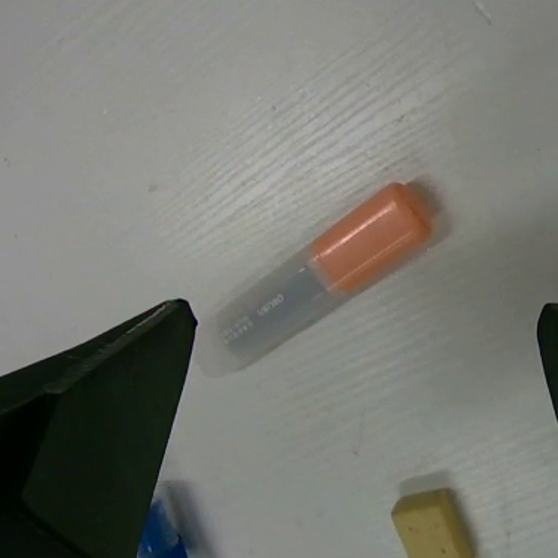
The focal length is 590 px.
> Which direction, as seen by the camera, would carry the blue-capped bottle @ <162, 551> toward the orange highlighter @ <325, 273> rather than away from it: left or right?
right
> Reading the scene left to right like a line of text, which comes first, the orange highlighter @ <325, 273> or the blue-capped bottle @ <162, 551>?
the blue-capped bottle
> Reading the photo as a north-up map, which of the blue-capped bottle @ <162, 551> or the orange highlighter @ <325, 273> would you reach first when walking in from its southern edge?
the blue-capped bottle
